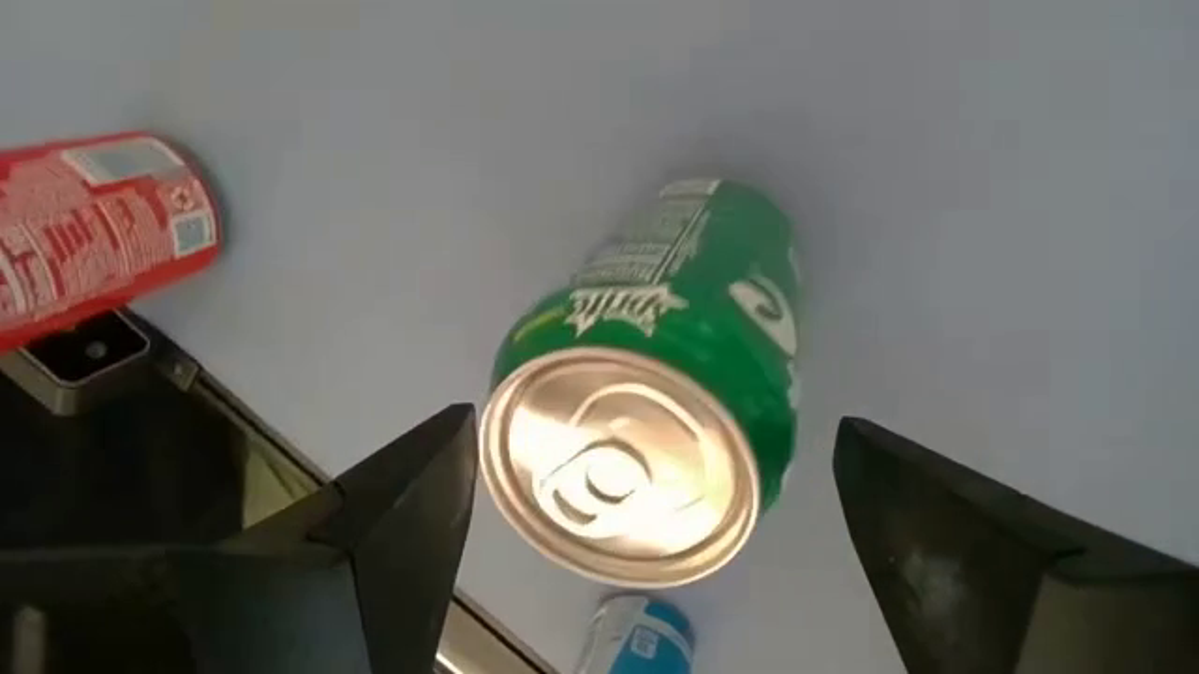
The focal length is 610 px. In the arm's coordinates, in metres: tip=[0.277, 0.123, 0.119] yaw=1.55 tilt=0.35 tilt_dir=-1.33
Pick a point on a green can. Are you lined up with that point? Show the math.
Green can: at (647, 422)
Going straight down, the gripper lands at: (665, 442)
Offset right in the image ≈ 0.001 m
Offset up in the image ≈ 0.014 m
Image right, in the arm's axes = (cos(yaw), sin(yaw)) = (cos(1.55), sin(1.55)) = (0.021, 1.000)
Image up, in the arm's axes = (-sin(yaw), cos(yaw)) = (-1.000, 0.021)
Move = offset right × image right + offset up × image up = 0.001 × (0.021, 1.000) + 0.014 × (-1.000, 0.021) = (-0.014, 0.001) m
New position = tip + move = (0.277, 0.123) + (-0.014, 0.001) = (0.263, 0.124) m
Length of the move = √((-0.014)² + 0.001²) = 0.014 m
Lined up (within 0.02 m)? 0.014 < 0.02, so yes
